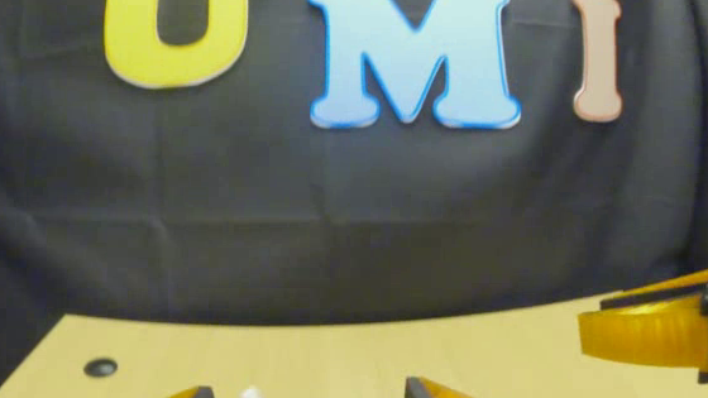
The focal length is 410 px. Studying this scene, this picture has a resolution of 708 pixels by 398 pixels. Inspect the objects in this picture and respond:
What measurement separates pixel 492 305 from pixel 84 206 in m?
0.90

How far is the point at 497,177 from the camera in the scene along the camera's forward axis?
0.78m

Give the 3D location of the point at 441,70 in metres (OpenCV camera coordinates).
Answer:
(0.174, -0.280, 0.731)

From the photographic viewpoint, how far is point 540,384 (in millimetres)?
527

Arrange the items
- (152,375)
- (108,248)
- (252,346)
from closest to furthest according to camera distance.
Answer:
(152,375) < (252,346) < (108,248)

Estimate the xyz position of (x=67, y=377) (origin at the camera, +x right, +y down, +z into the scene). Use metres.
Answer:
(-0.433, 0.316, 0.450)

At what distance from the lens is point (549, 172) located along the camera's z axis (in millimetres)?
785

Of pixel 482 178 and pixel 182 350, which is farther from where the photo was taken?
pixel 482 178

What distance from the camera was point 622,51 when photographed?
74.5cm

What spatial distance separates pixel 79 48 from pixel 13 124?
244mm

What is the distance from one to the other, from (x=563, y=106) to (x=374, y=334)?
64.0 cm

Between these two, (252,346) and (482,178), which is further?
(482,178)

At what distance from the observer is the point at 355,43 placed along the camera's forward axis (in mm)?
698

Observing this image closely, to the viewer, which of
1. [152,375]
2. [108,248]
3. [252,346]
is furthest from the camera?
[108,248]

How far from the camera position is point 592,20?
0.71 meters

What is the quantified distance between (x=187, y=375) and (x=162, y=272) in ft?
0.96

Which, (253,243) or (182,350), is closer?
(182,350)

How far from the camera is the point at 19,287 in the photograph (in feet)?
2.28

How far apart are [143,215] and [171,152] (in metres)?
0.15

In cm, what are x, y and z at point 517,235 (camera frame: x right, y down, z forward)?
(34.9, 8.6, 80.7)

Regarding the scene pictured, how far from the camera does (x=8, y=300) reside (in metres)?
0.70

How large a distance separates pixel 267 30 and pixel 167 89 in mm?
224

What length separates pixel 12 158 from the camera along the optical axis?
642 millimetres
